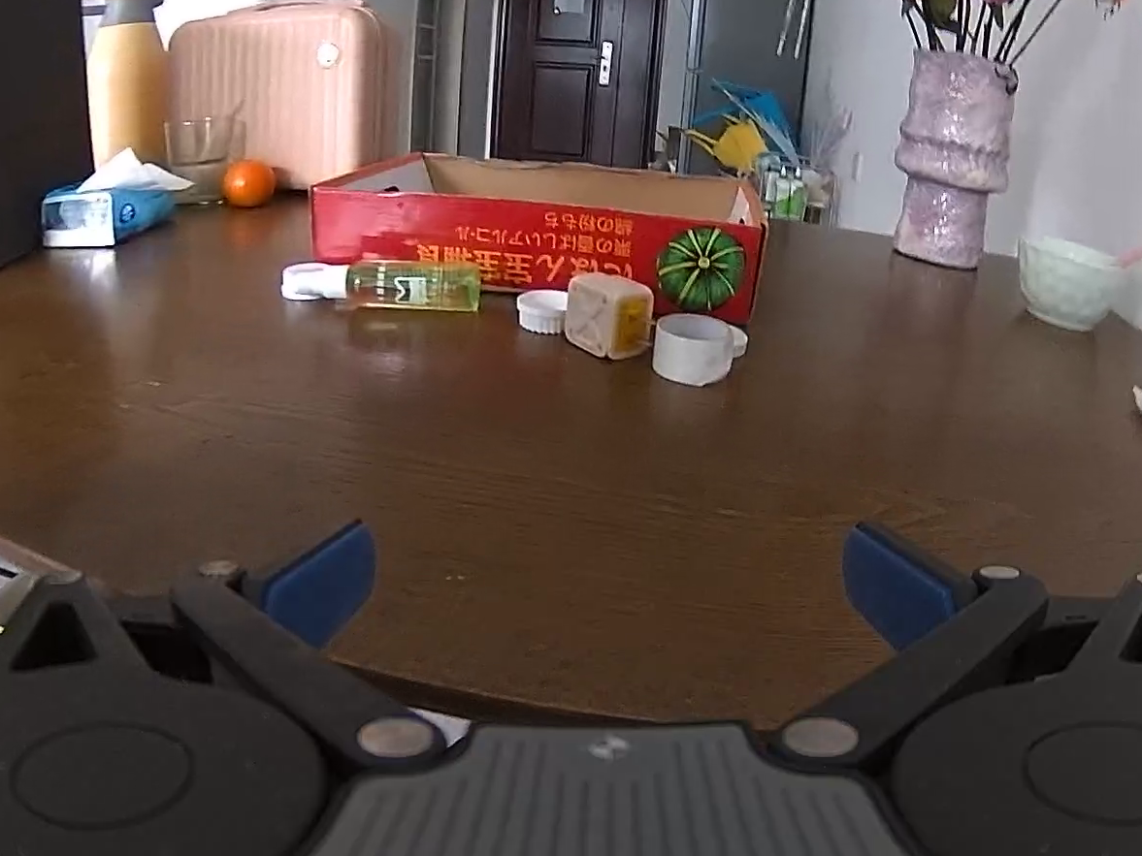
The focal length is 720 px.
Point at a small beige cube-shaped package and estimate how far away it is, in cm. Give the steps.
Location: (606, 309)
Edge pixels: (566, 312), (651, 320)
Apparent size = √((651 - 566)² + (320 - 312)²) = 85 px
Physical size ≈ 5.0 cm
Depth = focal length × physical size / apparent size = 720 × 5.0 / 85 = 42.4 cm
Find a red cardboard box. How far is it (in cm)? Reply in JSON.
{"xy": [537, 227], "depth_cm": 47.5}
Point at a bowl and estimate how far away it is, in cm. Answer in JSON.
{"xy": [1070, 283], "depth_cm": 54.4}
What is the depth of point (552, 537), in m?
0.26
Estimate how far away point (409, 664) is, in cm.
19.0
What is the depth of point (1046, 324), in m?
0.57
